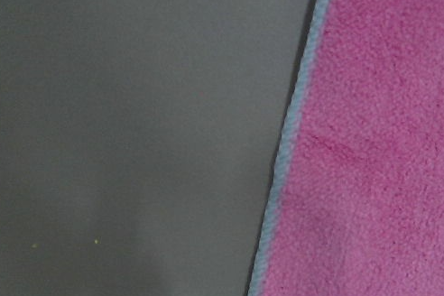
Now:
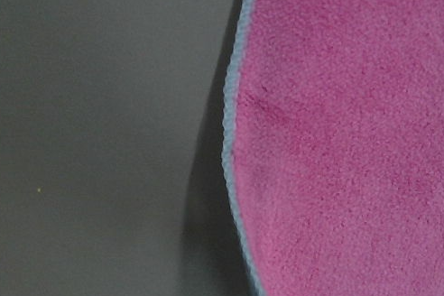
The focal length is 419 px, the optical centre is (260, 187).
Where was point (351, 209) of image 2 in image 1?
[425, 253]
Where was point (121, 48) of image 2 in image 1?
[183, 89]
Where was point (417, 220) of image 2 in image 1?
out of view
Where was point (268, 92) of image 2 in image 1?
[335, 131]
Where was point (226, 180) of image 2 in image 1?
moved
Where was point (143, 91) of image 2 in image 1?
[206, 134]
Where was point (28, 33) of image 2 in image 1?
[87, 78]
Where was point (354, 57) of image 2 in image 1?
[428, 89]
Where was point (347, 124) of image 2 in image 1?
[422, 161]
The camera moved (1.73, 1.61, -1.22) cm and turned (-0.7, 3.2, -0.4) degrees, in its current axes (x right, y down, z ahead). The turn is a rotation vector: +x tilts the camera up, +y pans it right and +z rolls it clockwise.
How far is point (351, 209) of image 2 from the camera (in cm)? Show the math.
Match in image 1: (425, 253)
Lens distortion: small
Corrected for the turn = (425, 253) rotated by (0.7, -3.2, 0.4) degrees = (398, 248)
Disparity in x = 398 − 351 = 47 px
Pixels from centre = 398 − 260 = 138 px
Depth = (focal length × move right − pixels from centre × move ahead) ÷ disparity = (419 × 1.73 − 138 × (-1.22)) ÷ 47 = (724.87 − (-168.36)) ÷ 47 = 893.23 ÷ 47 = 19.0 cm
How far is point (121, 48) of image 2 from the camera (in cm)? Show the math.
Match in image 1: (183, 89)
Lens distortion: small
Corrected for the turn = (183, 89) rotated by (0.7, -3.2, 0.4) degrees = (159, 82)
Disparity in x = 159 − 121 = 38 px
Pixels from centre = 159 − 260 = -101 px
Depth = (focal length × move right − pixels from centre × move ahead) ÷ disparity = (419 × 1.73 − (-101) × (-1.22)) ÷ 38 = (724.87 − 123.22) ÷ 38 = 601.65 ÷ 38 = 15.8 cm
